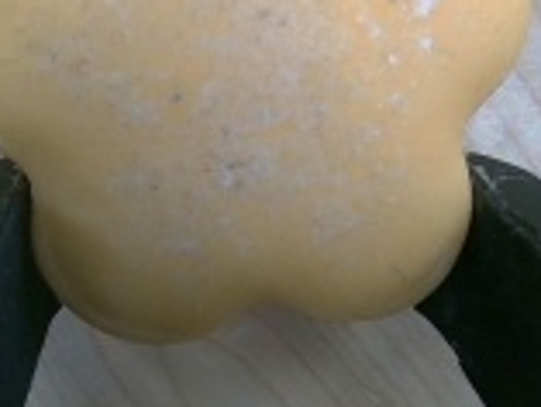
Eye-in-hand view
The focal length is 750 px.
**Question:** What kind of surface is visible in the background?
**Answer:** A pale wood-grain surface

**Question:** Where along the depth axis is the spot at (246, 167), counting from the camera? I need it in inches. Return JSON.
**Answer:** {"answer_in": 2.8}

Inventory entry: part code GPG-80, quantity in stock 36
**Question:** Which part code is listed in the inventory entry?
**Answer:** GPG-80

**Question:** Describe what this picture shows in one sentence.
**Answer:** A yellow object with rounded lobes and pale, speckled wear marks sits between two dark gripper fingers above a light, wood-grain surface.

**Question:** What is the depth value of the flower-shaped soap located at (239, 60)? I need it in inches. Return JSON.
**Answer:** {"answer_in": 2.7}

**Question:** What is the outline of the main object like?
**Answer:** Rounded lobes, like a flower

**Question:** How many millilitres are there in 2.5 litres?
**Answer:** 2,500 millilitres

**Question:** Compute the depth of the spot at (60, 150) in camera coordinates. I need it in inches. Return JSON.
**Answer:** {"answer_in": 2.8}

**Question:** How far off is the spot at (411, 50) from whoever took this picture? I need it in inches. Return JSON.
**Answer:** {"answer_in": 2.8}

